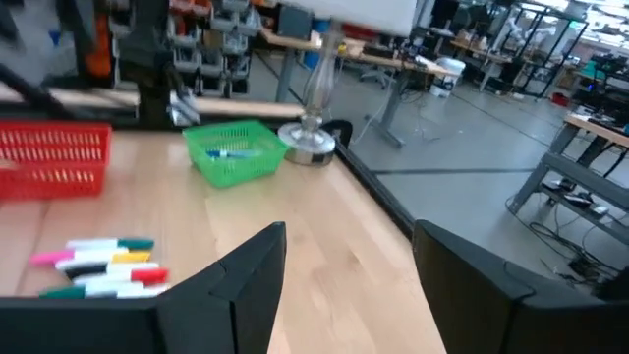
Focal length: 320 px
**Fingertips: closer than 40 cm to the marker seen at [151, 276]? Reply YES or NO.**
YES

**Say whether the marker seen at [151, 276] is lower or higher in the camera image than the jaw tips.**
lower

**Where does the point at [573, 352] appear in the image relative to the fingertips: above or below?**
below

